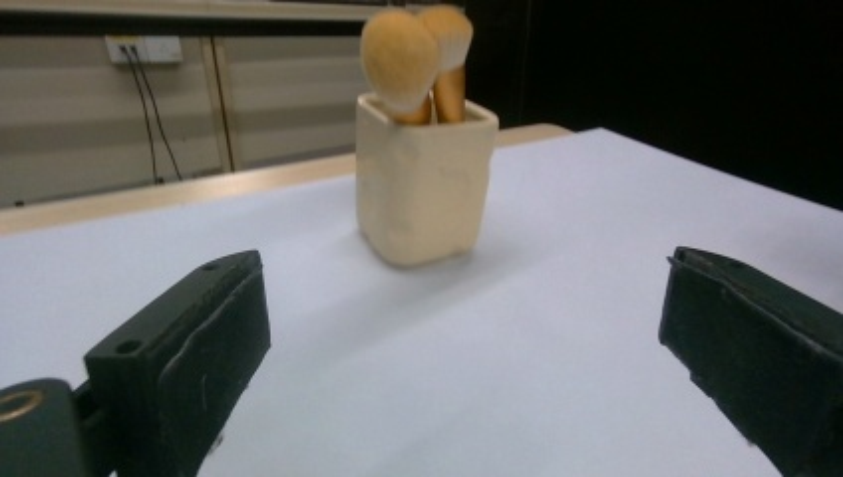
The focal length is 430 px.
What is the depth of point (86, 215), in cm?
38.7
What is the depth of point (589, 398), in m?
0.23
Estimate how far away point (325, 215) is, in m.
0.38
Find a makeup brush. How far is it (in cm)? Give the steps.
Location: (398, 46)
Edge pixels: (362, 66), (438, 66)
Span in pixels = 438 - 362 = 76 px
Actual span ≈ 3.9 cm
Distance = focal length * actual span / span in pixels = 430 * 3.9 / 76 = 22.1 cm
